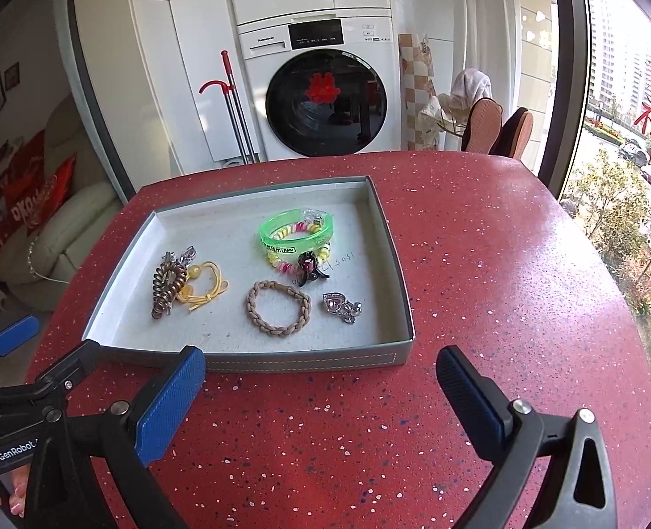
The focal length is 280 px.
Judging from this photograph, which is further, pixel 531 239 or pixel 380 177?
pixel 380 177

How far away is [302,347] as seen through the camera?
199mm

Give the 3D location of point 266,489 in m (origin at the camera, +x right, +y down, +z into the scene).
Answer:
(-0.037, 0.144, 0.128)

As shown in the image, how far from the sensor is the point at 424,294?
0.738 feet

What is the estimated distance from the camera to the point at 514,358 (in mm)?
169

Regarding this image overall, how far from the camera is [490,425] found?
0.060 meters

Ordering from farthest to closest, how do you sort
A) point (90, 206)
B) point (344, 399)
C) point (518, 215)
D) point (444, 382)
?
point (90, 206), point (518, 215), point (344, 399), point (444, 382)

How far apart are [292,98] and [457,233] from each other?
38.41 inches

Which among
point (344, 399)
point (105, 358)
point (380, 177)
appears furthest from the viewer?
point (380, 177)

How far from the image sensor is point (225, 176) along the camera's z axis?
1.436 ft

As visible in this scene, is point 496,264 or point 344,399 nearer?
point 344,399

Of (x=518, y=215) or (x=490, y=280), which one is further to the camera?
(x=518, y=215)

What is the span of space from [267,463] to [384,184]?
1.114 ft

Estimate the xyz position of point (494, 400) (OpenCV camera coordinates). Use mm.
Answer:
(53, 42, 66)

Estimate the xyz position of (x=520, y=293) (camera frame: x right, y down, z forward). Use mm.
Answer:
(183, 26, 209)

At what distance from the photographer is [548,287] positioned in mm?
207

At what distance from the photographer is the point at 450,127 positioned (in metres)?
0.763

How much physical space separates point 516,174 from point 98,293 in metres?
0.650

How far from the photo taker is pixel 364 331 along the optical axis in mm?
203

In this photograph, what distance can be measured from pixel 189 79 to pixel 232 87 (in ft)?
1.157

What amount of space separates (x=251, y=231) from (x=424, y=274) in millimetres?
191

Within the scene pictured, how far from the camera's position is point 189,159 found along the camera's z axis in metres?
0.952

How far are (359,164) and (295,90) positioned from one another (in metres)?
0.777
